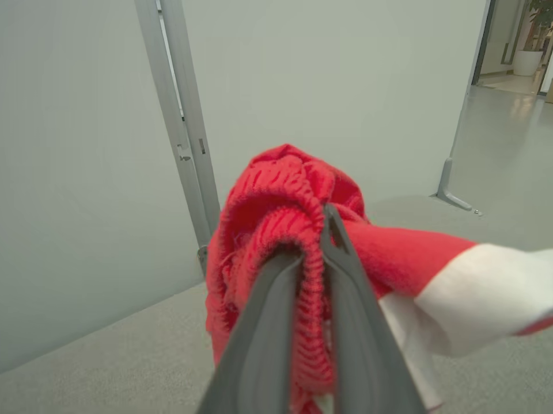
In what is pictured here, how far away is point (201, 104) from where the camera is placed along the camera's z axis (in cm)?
55.7

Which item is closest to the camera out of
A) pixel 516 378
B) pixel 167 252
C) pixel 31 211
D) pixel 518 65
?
pixel 516 378

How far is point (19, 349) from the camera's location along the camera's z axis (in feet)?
1.852

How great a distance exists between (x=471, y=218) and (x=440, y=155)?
558 millimetres

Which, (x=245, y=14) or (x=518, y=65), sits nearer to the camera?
(x=245, y=14)

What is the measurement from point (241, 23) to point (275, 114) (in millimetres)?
189

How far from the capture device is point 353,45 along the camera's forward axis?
66.4cm

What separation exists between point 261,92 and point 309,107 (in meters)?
0.134

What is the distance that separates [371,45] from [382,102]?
0.162 m

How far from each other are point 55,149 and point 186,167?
212 mm

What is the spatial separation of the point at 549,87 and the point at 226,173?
11.505 feet

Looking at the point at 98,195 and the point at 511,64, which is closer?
the point at 98,195

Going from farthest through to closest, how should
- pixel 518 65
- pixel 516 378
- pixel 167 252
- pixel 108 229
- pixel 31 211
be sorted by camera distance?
pixel 518 65, pixel 167 252, pixel 108 229, pixel 31 211, pixel 516 378

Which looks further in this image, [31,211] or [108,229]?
[108,229]

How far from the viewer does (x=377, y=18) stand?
0.653 metres

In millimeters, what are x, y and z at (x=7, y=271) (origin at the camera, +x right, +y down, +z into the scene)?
(-458, 110, 503)

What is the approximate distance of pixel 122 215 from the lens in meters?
0.563

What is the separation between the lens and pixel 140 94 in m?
0.494

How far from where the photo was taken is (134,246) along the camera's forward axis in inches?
23.68

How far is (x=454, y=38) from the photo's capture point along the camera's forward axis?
2.583ft

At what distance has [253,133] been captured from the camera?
0.635 meters

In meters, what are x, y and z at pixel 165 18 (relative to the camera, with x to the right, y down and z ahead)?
(-0.185, -0.315, 0.468)

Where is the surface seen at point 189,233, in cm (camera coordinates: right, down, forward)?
(-19.4, 6.0, 65.4)
